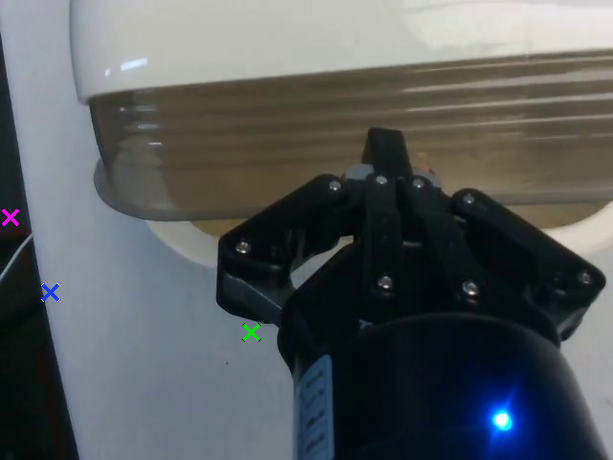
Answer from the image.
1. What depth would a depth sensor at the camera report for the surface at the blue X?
about 23 inches
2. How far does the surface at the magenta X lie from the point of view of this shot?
about 60 inches
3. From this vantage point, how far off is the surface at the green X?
about 22 inches
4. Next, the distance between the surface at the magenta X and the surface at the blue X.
about 42 inches
